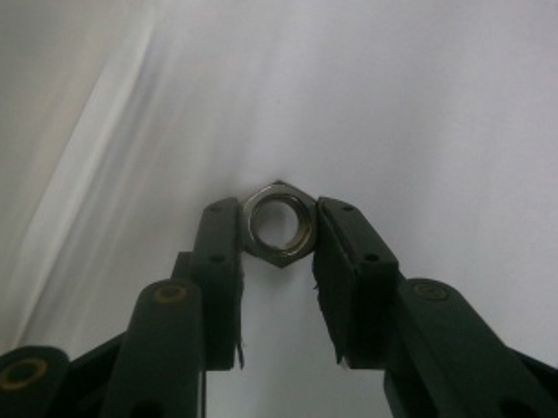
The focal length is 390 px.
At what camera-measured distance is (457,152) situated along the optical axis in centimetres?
13.6

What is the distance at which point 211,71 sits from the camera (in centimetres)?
11.8

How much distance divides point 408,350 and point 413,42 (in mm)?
105

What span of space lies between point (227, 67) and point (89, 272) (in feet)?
0.241

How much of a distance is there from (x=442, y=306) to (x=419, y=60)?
9.3 centimetres

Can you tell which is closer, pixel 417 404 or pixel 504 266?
pixel 417 404

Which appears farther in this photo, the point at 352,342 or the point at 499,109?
the point at 499,109

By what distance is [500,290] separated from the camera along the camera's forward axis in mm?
139

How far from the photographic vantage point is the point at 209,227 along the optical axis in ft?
0.282

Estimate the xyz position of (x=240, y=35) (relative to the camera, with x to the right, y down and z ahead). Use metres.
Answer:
(-0.012, -0.054, 0.120)

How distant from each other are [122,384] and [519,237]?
0.137 meters

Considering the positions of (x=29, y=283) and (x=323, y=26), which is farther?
(x=323, y=26)

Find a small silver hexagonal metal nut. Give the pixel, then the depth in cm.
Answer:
(278, 227), 10.5 cm

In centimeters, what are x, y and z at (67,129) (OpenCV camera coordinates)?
(-6.1, -2.3, 10.8)

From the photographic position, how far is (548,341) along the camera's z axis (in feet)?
0.470

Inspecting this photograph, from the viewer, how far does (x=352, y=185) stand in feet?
0.419

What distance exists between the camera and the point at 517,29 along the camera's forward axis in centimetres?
14.2

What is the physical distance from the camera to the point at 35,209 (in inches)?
4.16
